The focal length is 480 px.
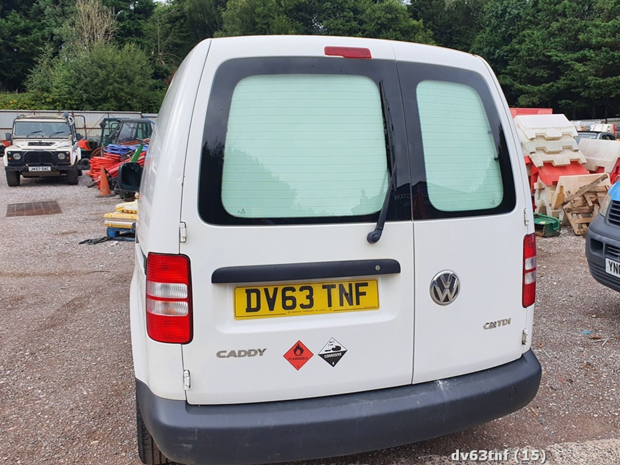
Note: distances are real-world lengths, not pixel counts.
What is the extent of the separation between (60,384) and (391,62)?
2914 mm

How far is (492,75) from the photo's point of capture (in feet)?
7.42

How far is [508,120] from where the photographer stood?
87.9 inches

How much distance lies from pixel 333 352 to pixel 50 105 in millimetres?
36348

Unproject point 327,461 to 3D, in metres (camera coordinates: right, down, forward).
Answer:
(0.09, 1.14, 2.41)

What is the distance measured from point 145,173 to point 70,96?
34814 millimetres

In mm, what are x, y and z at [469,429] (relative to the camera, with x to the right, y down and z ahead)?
(899, 1112, 2714)

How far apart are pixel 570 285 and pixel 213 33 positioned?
44.0m

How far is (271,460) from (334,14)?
39889 millimetres

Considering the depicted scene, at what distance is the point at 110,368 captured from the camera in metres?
3.47

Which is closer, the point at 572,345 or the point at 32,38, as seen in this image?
the point at 572,345

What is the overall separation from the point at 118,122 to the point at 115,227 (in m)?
8.90

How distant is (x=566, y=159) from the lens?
8.04 meters

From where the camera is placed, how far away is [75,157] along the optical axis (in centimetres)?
1418

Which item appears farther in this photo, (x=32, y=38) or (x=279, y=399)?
(x=32, y=38)

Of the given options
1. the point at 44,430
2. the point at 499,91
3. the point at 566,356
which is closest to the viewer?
the point at 499,91

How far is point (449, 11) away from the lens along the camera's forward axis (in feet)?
133

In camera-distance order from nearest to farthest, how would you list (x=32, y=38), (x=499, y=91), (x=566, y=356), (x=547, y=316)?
(x=499, y=91) < (x=566, y=356) < (x=547, y=316) < (x=32, y=38)

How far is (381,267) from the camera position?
1.91 m

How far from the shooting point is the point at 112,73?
32.5m

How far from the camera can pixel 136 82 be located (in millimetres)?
33846

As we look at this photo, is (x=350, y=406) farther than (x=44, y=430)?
No

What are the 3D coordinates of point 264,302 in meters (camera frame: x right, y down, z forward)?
(-0.17, 0.27, 1.84)
